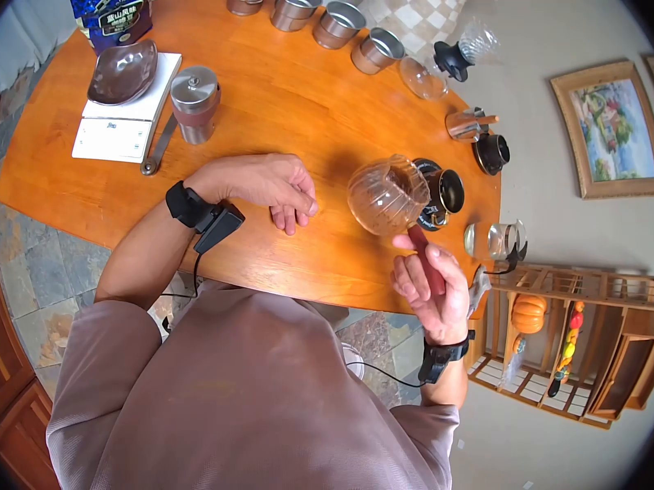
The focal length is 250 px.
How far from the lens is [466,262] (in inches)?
21.77

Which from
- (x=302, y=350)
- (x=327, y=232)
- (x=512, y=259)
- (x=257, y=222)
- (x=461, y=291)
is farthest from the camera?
(x=512, y=259)

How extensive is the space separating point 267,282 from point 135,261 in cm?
18.8

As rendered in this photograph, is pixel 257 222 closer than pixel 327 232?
Yes

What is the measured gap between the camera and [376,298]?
1.420 feet

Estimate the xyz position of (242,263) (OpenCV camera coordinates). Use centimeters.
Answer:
(-11.7, 2.7, 33.8)

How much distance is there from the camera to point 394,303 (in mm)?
453

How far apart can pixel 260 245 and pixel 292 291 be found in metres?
0.086

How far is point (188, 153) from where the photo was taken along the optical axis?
29.2 centimetres

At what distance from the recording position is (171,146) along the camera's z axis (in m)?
0.279

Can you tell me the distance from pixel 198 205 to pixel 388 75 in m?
0.462

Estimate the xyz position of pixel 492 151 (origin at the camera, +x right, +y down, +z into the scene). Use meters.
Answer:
(0.453, -0.249, 0.538)

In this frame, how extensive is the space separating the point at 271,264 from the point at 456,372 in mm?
331

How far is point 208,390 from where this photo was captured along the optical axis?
16.1 centimetres

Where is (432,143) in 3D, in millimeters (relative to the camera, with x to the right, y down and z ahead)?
(236, -223, 489)

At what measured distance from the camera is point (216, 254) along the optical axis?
32.1 cm

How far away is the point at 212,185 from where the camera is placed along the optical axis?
0.792 feet

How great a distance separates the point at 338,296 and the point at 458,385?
0.255m

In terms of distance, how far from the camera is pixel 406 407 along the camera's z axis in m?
0.346

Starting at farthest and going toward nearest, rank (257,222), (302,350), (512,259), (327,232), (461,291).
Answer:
(512,259)
(327,232)
(257,222)
(302,350)
(461,291)

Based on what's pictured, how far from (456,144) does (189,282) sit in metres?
0.694

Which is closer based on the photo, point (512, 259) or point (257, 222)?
point (257, 222)

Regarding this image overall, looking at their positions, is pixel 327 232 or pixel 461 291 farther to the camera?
pixel 327 232
